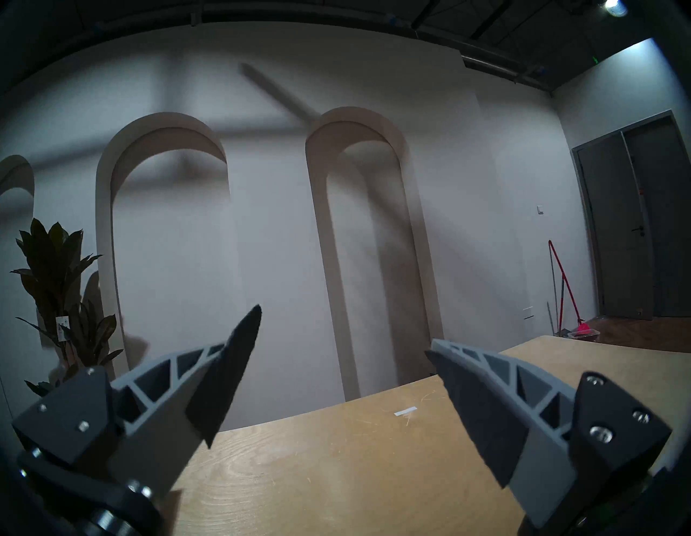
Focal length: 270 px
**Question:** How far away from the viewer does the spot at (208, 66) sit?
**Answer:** about 5.0 ft

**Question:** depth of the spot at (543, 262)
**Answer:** about 8.1 ft

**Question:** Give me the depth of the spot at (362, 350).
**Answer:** about 6.1 ft

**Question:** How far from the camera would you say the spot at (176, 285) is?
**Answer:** about 5.1 ft

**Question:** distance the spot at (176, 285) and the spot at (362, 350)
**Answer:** about 4.3 ft

